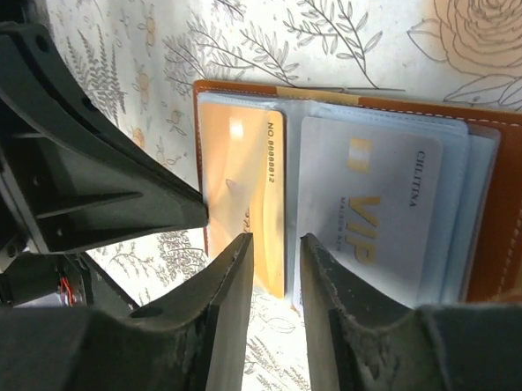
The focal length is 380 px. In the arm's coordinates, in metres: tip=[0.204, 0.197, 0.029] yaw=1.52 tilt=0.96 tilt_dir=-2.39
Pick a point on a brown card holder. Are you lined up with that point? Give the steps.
Brown card holder: at (509, 278)
Spot straight below the gripper: (294, 232)
Error right in the picture: about 0.075 m
Error up in the picture: about 0.003 m
Picture right, in the arm's axes = (cos(yaw), sin(yaw)) = (cos(1.52), sin(1.52)) = (0.051, 0.999)
Picture up, in the arm's axes = (-sin(yaw), cos(yaw)) = (-0.999, 0.051)
Move = error right * picture right + error up * picture up = 0.075 * (0.051, 0.999) + 0.003 * (-0.999, 0.051) = (0.001, 0.075) m
Target = tip + move = (0.204, 0.197) + (0.001, 0.075) = (0.205, 0.272) m
Distance to move = sqrt(0.001^2 + 0.075^2) = 0.075 m
Lined up (within 0.02 m)? 0.075 >= 0.02, so no
